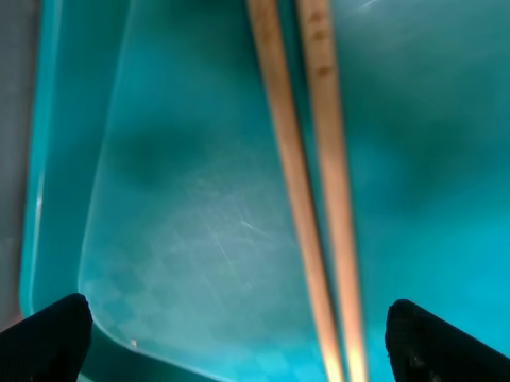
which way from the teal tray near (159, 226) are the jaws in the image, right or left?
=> right
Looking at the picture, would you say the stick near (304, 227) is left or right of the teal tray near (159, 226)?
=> right
